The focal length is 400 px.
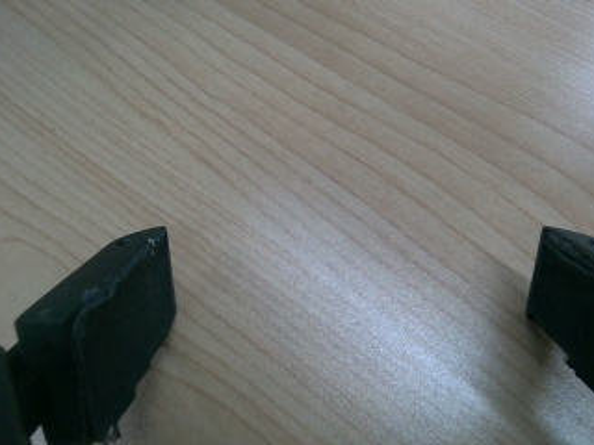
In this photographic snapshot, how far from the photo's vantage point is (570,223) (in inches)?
4.22

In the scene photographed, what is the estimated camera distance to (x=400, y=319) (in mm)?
98

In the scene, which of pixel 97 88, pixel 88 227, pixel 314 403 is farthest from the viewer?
pixel 97 88

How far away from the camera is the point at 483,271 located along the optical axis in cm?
10.2

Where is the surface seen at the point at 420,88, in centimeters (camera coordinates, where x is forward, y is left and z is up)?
(13.3, -4.1, 4.5)

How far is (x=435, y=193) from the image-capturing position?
0.11 metres

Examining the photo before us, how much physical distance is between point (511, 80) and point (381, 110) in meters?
0.05

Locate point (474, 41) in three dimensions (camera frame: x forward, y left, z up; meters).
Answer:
(0.142, -0.064, 0.065)

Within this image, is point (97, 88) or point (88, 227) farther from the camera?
point (97, 88)

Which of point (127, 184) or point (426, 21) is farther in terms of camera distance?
point (426, 21)

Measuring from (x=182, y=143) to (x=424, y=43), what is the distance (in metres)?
0.09

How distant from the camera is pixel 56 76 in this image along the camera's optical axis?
14.2 cm

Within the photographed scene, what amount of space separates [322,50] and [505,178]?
76 millimetres

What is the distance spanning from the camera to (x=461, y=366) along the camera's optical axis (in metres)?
0.09

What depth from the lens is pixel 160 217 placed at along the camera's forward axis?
114mm

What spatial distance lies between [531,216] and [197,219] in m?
0.09

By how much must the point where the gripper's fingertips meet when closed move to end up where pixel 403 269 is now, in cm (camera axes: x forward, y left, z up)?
(-0.8, -1.4, -0.6)

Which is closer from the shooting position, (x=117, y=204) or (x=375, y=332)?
(x=375, y=332)

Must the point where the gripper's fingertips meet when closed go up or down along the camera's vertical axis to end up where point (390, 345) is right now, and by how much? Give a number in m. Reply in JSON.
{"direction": "down", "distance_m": 0.023}

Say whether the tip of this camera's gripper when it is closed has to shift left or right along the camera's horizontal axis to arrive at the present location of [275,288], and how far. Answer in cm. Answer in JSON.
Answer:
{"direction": "left", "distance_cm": 1.9}

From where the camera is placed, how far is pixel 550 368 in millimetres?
91

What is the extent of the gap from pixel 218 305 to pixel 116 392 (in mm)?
38

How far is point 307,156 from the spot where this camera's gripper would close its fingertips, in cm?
3.0

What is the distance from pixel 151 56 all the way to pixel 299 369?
118mm

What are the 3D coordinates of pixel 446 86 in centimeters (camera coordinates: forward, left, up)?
(13.2, -5.0, 4.6)

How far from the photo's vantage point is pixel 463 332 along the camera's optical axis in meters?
0.10

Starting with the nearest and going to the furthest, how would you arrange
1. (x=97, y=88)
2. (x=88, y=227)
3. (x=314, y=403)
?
1. (x=314, y=403)
2. (x=88, y=227)
3. (x=97, y=88)
